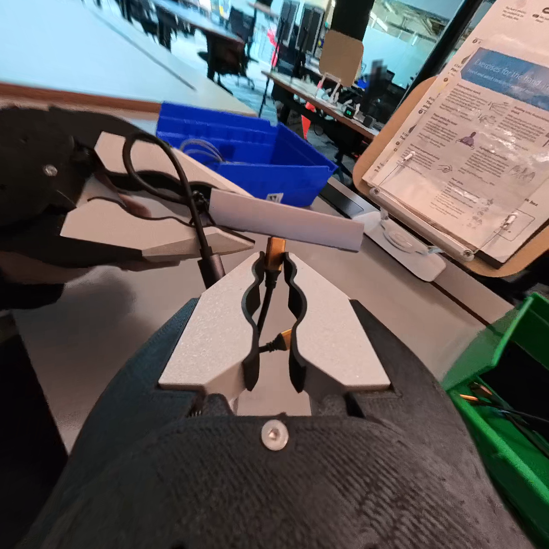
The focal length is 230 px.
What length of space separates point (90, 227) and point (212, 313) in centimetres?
9.3

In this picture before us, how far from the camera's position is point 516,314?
324 millimetres

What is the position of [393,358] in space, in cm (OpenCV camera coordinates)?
(3.6, 2.6, 7.0)

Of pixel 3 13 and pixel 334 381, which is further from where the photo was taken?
pixel 3 13

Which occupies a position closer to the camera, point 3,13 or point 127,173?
point 127,173

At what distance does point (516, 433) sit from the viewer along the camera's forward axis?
0.30m

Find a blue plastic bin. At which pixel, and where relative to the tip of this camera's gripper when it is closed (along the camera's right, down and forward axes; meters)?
(252,157), offset (-0.055, -0.279, 0.425)

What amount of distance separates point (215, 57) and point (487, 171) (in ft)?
12.33

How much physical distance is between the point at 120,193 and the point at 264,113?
437.7 cm

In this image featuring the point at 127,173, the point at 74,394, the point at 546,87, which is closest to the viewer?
the point at 127,173

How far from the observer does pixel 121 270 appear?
27.5 centimetres

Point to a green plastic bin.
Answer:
[487,350]

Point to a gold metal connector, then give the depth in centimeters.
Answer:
[274,252], 14.1 centimeters

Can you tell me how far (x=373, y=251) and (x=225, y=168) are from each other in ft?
1.16

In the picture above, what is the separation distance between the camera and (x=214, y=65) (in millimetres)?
2885

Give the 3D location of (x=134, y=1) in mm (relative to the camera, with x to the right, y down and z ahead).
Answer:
(-1937, -3784, 3194)

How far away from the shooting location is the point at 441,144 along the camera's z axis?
416 millimetres

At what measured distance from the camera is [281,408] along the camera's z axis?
232 millimetres

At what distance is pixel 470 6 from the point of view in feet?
1.90

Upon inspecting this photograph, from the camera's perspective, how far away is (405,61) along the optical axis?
4564mm
